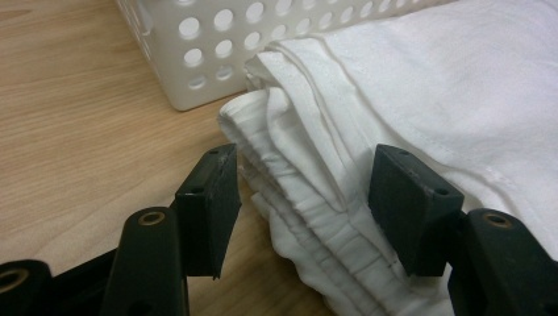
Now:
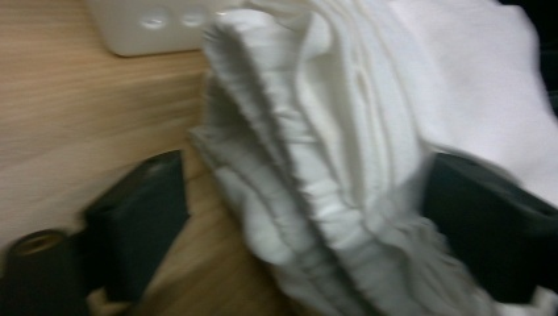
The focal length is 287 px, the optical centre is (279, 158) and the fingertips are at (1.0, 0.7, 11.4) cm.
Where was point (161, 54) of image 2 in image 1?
[207, 104]
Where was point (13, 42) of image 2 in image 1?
[122, 117]
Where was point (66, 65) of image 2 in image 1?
[150, 124]
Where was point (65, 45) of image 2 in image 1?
[149, 111]
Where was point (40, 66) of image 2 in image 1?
[136, 128]
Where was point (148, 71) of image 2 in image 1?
[200, 117]
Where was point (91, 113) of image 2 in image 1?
[166, 154]
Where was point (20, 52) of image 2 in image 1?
[125, 122]
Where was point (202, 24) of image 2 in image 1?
[231, 76]
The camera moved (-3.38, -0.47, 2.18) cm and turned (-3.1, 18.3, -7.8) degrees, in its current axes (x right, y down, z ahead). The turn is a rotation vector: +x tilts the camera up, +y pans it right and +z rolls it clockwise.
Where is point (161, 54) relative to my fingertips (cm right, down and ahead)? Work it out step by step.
Match in image 1: (207, 104)
Lens distortion: small
Without the rotation = (207, 104) rotated by (3.1, -18.3, 7.8) degrees = (107, 61)
Disparity in x = 107 - 161 = -54 px
Pixels from centre = 107 - 279 = -172 px
Depth = (focal length * move right - pixels from centre * move ahead) / disparity = (287 * (-3.38) - (-172) * 2.18) / (-54) = (-970.06 - (-374.96)) / (-54) = -595.1 / (-54) = 11.0 cm
Right of the camera = (x - centre x) * depth / focal length = (161 - 279) * 11.0 / 287 = -4.5 cm
Down from the camera = (y - centre y) * depth / focal length = (54 - 158) * 11.0 / 287 = -4.0 cm
Offset = (right, down, depth) - fingertips = (-4.5, -4.0, 11.0) - (1.0, 0.7, 11.4) = (-5.5, -4.7, -0.4) cm
Would the fingertips close on that exact spot? no
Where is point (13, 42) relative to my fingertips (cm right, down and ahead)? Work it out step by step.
Match in image 1: (122, 117)
Lens distortion: small
Without the rotation = (122, 117) rotated by (3.1, -18.3, 7.8) degrees = (-20, 52)
Disparity in x = -20 - 13 = -33 px
Pixels from centre = -20 - 279 = -299 px
Depth = (focal length * move right - pixels from centre * move ahead) / disparity = (287 * (-3.38) - (-299) * 2.18) / (-33) = (-970.06 - (-651.82)) / (-33) = -318.24 / (-33) = 9.6 cm
Right of the camera = (x - centre x) * depth / focal length = (13 - 279) * 9.6 / 287 = -8.9 cm
Down from the camera = (y - centre y) * depth / focal length = (42 - 158) * 9.6 / 287 = -3.9 cm
Offset = (right, down, depth) - fingertips = (-8.9, -3.9, 9.6) - (1.0, 0.7, 11.4) = (-9.9, -4.6, -1.8) cm
Would the fingertips close on that exact spot? no
